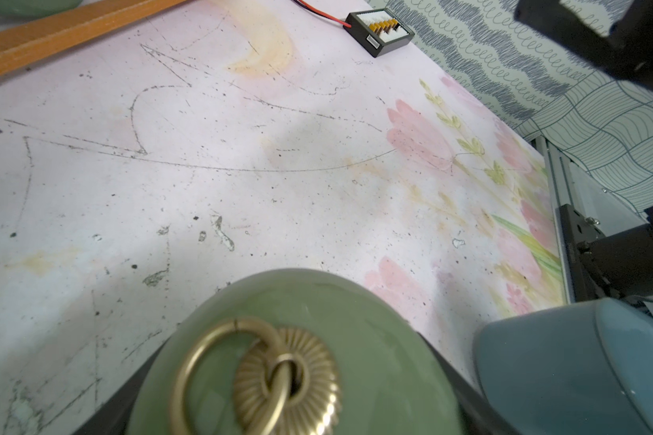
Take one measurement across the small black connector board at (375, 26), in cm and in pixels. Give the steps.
True size ≈ 7.5 cm
Edge pixels: (360, 11), (397, 48)
Size in pixels = √((397 − 360)² + (48 − 11)²) = 52 px
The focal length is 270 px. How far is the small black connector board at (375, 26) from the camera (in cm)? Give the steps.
Depth = focal length × true size / size in pixels = 270 × 7.5 / 52 = 38.9 cm
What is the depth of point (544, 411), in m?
0.15
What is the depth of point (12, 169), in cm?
13.1
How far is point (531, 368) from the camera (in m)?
0.16
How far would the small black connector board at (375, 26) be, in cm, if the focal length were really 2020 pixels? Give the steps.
Depth = focal length × true size / size in pixels = 2020 × 7.5 / 52 = 291.3 cm
